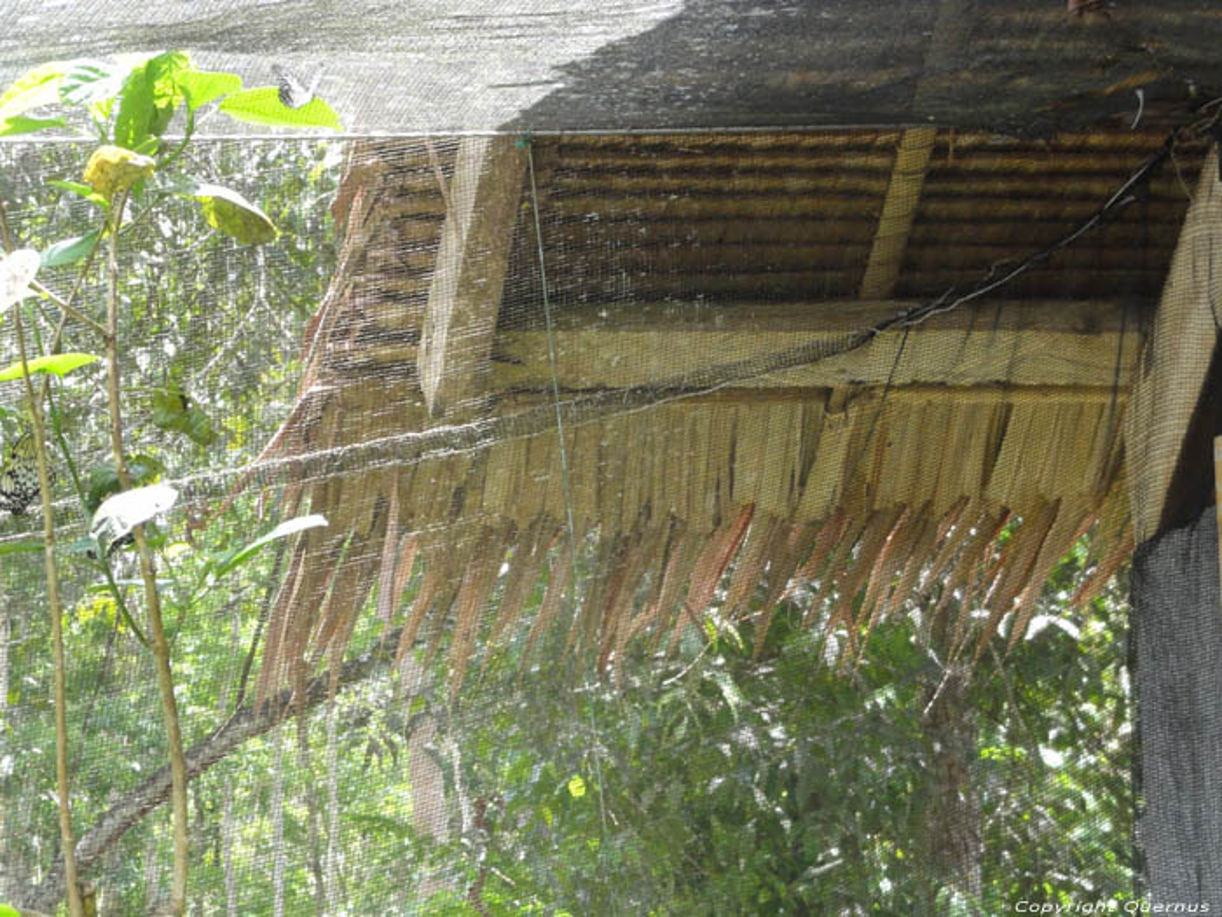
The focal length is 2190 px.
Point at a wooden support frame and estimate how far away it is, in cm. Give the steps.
Pixel: (873, 364)
Opposite edges: (496, 348), (1135, 343)
Size in pixels = sqrt((1135 - 496)^2 + (348 - 343)^2) = 639 px
Real size ≈ 98.8 cm
Depth = focal length * real size / size in pixels = 2190 * 98.8 / 639 = 338.6 cm
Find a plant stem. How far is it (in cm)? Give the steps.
Pixel: (152, 582)
Opposite edges: (116, 199), (184, 912)
Size in pixels = sqrt((184 - 116)^2 + (912 - 199)^2) = 716 px
Real size ≈ 88.7 cm
Depth = focal length * real size / size in pixels = 2190 * 88.7 / 716 = 271.3 cm
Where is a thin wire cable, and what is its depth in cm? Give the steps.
Pixel: (562, 472)
Opposite edges: (526, 142), (604, 881)
Size in pixels = sqrt((604 - 526)^2 + (881 - 142)^2) = 743 px
Real size ≈ 111.5 cm
Depth = focal length * real size / size in pixels = 2190 * 111.5 / 743 = 328.6 cm
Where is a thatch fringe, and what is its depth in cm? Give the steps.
Pixel: (665, 493)
Opposite edges: (274, 444), (1126, 535)
Size in pixels = sqrt((1126 - 274)^2 + (535 - 444)^2) = 857 px
Real size ≈ 134.8 cm
Depth = focal length * real size / size in pixels = 2190 * 134.8 / 857 = 344.5 cm
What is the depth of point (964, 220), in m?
3.568
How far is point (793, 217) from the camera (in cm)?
348.1
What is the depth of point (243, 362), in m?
3.332
